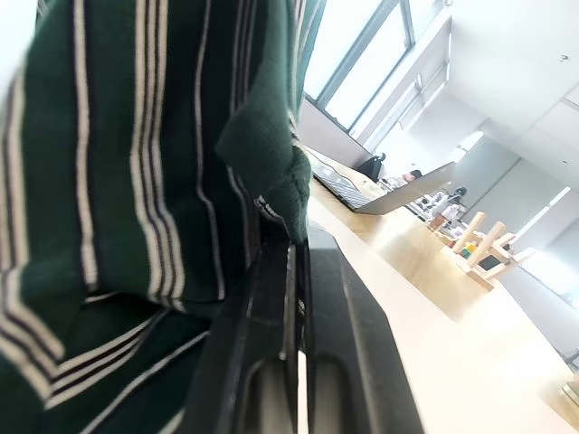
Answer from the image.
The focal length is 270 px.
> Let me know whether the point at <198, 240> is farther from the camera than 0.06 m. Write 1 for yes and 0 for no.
1
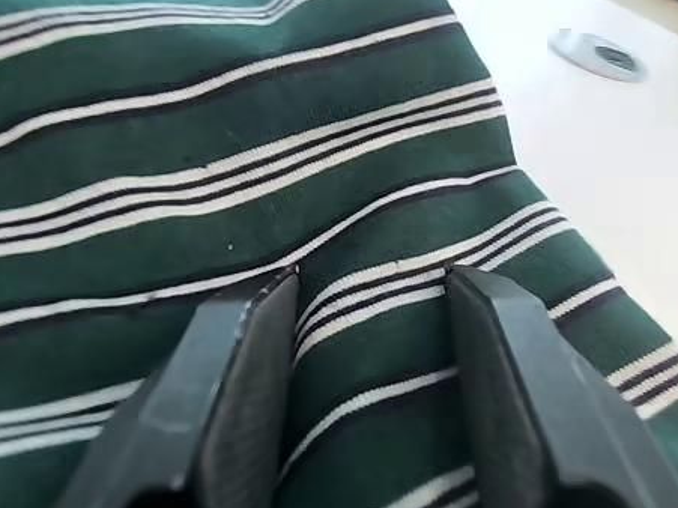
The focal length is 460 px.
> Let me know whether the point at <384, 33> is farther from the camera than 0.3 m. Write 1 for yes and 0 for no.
0
